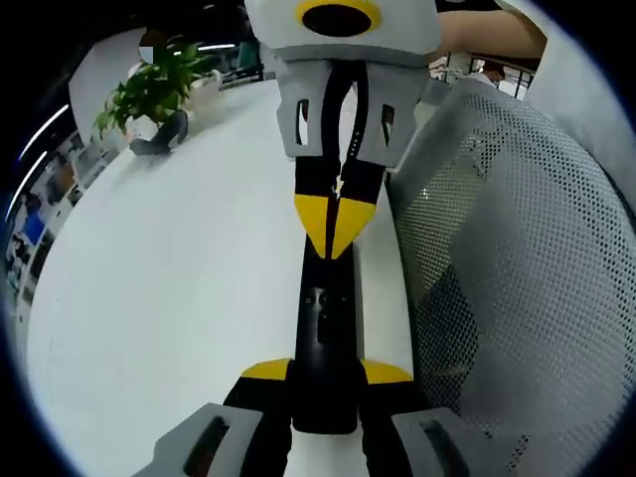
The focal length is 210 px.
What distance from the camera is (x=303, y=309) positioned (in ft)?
0.467

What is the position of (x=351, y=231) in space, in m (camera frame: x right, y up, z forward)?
(0.014, 0.015, 0.131)

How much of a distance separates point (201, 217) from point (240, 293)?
12.2 centimetres

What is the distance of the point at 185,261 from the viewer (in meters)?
0.179

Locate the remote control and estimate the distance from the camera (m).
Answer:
(326, 328), 0.132 m

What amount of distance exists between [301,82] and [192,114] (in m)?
0.506

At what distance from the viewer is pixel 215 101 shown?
0.373 m

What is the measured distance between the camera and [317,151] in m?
0.108

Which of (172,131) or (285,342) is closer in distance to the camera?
(285,342)

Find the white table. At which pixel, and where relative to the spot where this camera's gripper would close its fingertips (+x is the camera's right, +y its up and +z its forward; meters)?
(169,298), offset (-0.150, 0.009, 0.031)

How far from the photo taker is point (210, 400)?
10.9 centimetres

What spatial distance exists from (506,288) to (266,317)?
0.181 m

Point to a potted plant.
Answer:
[154, 94]

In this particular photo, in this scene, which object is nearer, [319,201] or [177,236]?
[319,201]

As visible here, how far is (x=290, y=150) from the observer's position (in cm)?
10.9

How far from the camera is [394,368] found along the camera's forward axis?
8.8cm

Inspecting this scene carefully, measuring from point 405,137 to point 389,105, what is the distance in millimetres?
20

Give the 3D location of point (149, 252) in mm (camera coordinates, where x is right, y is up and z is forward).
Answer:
(-218, 2, 186)

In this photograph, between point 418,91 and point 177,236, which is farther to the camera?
point 177,236

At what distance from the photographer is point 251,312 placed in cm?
15.3
